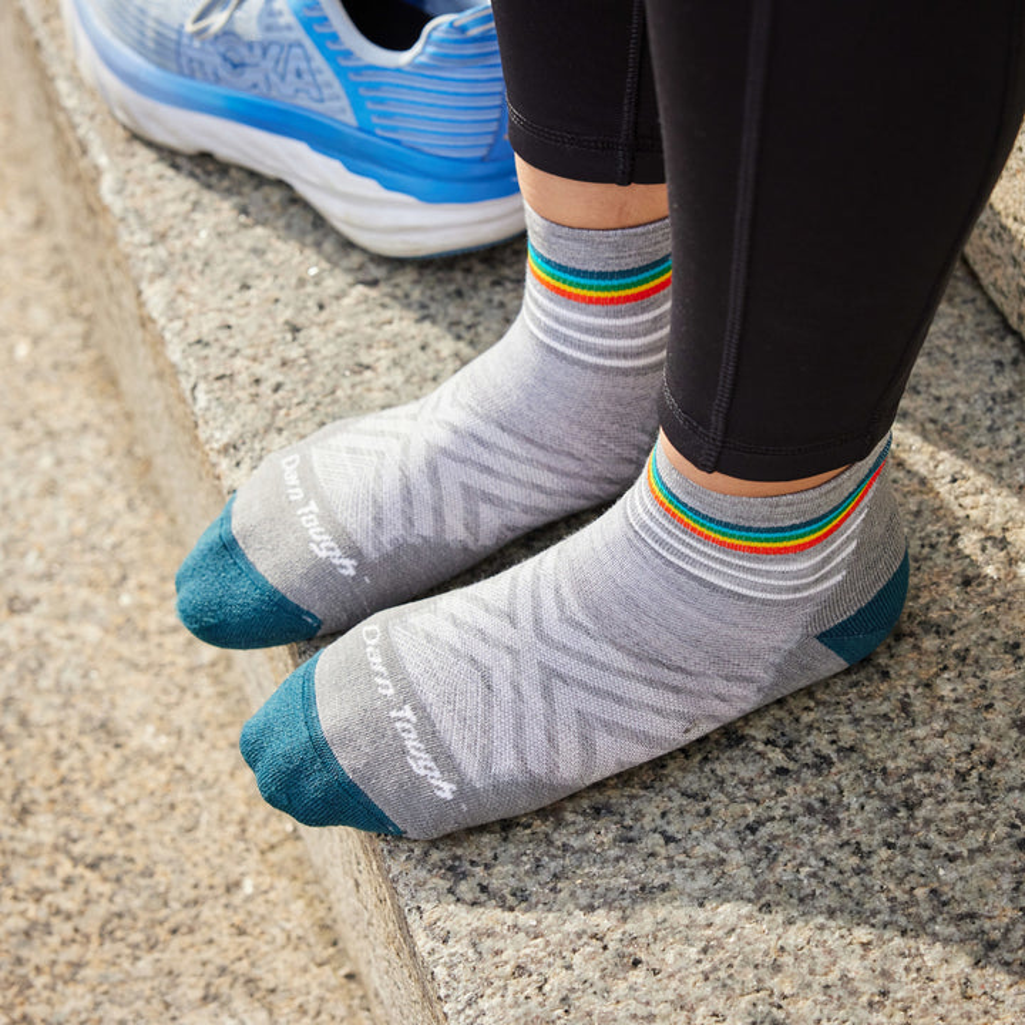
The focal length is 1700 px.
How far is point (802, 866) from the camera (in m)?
0.59
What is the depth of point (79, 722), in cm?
85.3
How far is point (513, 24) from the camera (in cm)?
54.7
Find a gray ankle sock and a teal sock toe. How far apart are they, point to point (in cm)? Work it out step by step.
Gray ankle sock: pixel (584, 654), depth ≈ 59.6 cm
Teal sock toe: pixel (305, 762), depth ≈ 59.4 cm
Offset in the image plane ≈ 10.5 cm
Depth offset = 59.6 - 59.4 = 0.2 cm
Total distance = √(offset in the image plane² + depth offset²) = √(10.5² + 0.2²) = 10.5 cm
